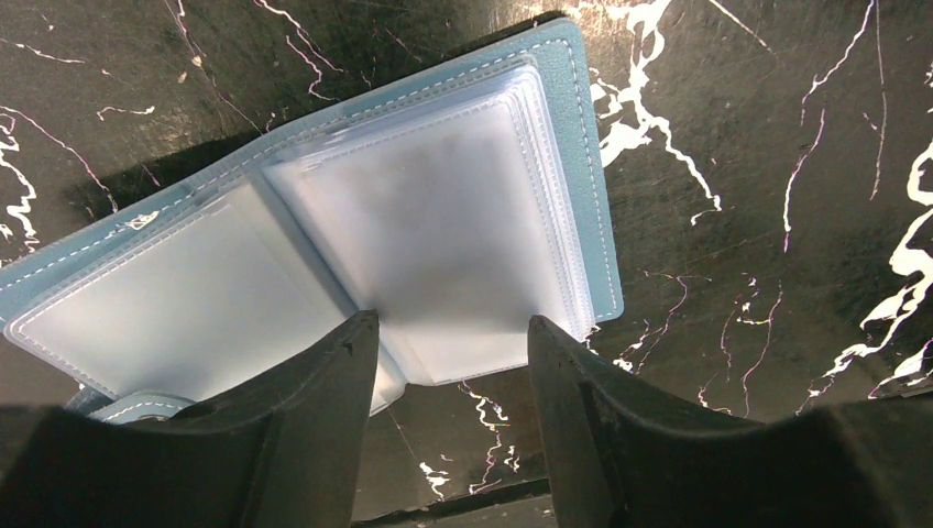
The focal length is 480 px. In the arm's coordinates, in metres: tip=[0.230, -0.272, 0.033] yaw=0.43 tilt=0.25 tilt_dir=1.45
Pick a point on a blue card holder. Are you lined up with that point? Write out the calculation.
Blue card holder: at (413, 206)
Going straight down, the gripper lands at: (449, 323)
Error right in the image ≈ -0.010 m
Error up in the image ≈ 0.044 m
Image right, in the arm's axes = (cos(yaw), sin(yaw)) = (cos(0.43), sin(0.43)) = (0.909, 0.417)
Image up, in the arm's axes = (-sin(yaw), cos(yaw)) = (-0.417, 0.909)
Move = error right × image right + error up × image up = -0.010 × (0.909, 0.417) + 0.044 × (-0.417, 0.909) = (-0.027, 0.036) m
Target = tip + move = (0.230, -0.272) + (-0.027, 0.036) = (0.203, -0.236) m
Length of the move = √((-0.027)² + 0.036²) = 0.045 m
Lined up (within 0.02 m)? 0.045 ≥ 0.02, so no
